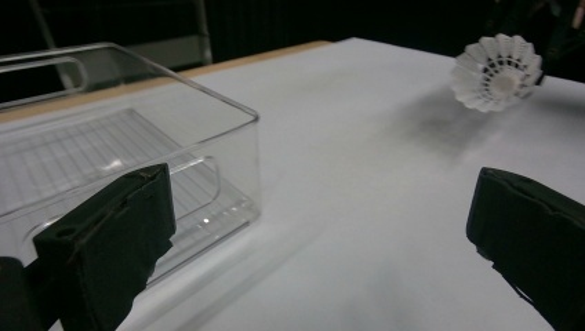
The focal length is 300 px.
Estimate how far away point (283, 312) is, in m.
0.16
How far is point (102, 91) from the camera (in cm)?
33.8
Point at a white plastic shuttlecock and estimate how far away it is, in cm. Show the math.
Position in the image: (496, 72)
Endpoints: (478, 42), (512, 103)
Size in pixels = √((512 - 478)² + (103 - 42)²) = 70 px
Physical size ≈ 6.5 cm
Depth = focal length · physical size / size in pixels = 300 · 6.5 / 70 = 27.9 cm
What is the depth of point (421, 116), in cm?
36.1
